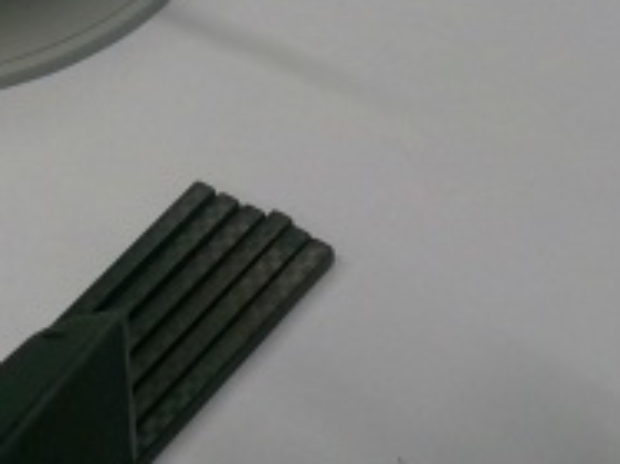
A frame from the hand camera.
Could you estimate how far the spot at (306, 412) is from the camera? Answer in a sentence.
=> Along the camera's viewing axis, the spot at (306, 412) is 14.6 cm out.
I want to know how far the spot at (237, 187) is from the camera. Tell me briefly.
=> The spot at (237, 187) sits 18.6 cm from the camera.
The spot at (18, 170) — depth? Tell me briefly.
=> The camera depth at the spot at (18, 170) is 19.2 cm.
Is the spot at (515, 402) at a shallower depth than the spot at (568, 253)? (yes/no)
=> Yes
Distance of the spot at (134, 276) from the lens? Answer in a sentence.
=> The camera sees the spot at (134, 276) at a depth of 16.4 cm.
